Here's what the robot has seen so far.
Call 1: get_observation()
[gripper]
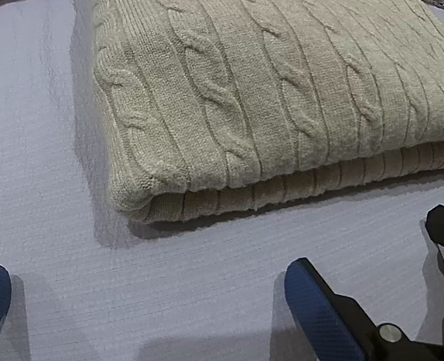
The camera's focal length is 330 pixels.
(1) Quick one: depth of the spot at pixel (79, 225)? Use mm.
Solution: ~120 mm
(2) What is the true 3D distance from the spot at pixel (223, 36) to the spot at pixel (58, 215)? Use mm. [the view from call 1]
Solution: ~94 mm
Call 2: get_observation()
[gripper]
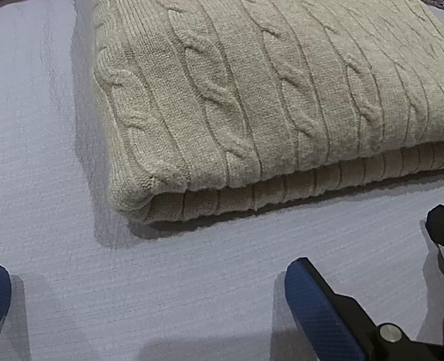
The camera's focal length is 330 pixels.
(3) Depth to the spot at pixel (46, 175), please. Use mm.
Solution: ~129 mm
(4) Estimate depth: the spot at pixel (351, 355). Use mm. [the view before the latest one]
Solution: ~72 mm
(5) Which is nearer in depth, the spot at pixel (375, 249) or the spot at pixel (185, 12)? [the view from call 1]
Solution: The spot at pixel (185, 12)
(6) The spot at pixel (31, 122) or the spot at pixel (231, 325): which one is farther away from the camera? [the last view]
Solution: The spot at pixel (31, 122)
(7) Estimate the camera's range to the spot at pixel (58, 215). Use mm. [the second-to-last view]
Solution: ~120 mm
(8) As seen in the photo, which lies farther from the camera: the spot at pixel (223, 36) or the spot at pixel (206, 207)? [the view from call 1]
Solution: The spot at pixel (206, 207)
